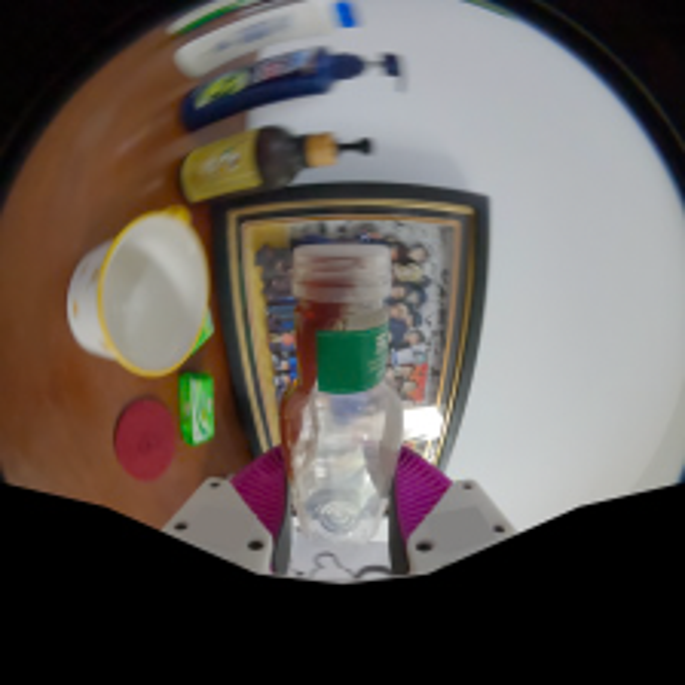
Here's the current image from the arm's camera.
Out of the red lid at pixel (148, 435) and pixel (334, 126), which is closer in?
the red lid at pixel (148, 435)
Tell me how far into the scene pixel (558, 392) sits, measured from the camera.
39.7 cm
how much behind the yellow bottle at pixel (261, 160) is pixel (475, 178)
11.0 cm
